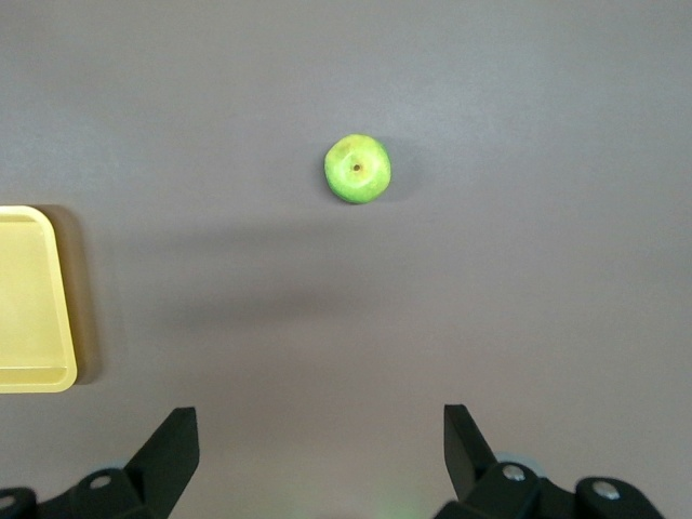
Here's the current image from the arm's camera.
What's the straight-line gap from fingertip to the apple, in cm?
Distance from the claw tips to the apple is estimated at 36.0cm.
